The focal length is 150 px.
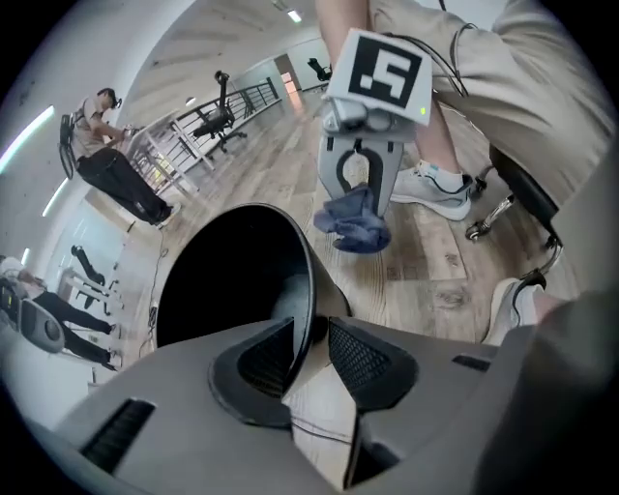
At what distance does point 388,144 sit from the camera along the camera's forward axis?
0.420 ft

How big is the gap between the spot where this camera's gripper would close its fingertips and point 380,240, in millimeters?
115

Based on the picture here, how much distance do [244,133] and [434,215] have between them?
8.044 ft

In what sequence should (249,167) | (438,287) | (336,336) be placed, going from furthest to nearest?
(249,167), (438,287), (336,336)

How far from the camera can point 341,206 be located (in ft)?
0.552

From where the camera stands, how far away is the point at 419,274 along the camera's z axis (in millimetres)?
283

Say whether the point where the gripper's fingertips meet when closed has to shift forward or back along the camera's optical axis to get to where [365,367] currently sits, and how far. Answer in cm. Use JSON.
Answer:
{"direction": "back", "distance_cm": 5.3}

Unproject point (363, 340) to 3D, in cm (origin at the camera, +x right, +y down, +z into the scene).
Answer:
(2.6, 4.5, 6.1)

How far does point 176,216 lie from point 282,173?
4.004 feet

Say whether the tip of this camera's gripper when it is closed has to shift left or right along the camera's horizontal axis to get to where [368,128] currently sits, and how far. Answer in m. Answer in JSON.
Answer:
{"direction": "right", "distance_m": 0.050}

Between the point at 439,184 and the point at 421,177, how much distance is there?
0.164ft

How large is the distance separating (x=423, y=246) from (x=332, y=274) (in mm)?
240

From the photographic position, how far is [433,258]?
0.936 ft

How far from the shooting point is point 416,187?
328 mm

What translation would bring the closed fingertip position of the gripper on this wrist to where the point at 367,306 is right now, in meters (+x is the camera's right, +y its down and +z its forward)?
(0.115, 0.075, 0.182)

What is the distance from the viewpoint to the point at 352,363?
0.068 metres

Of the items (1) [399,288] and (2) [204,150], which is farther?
(2) [204,150]

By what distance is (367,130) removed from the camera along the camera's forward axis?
0.119m

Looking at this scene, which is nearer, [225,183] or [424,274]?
[424,274]

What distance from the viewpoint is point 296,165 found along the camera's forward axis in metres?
0.688

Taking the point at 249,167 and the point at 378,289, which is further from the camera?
the point at 249,167

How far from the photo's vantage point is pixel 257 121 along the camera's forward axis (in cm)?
219.0

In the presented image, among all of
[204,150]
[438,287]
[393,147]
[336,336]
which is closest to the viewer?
[336,336]

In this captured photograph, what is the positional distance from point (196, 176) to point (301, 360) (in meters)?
2.409

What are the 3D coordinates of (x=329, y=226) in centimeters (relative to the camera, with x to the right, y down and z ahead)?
(2.6, -2.9, 20.0)

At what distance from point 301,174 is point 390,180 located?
0.562m

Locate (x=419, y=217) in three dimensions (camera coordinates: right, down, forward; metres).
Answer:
(0.303, -0.086, 0.347)
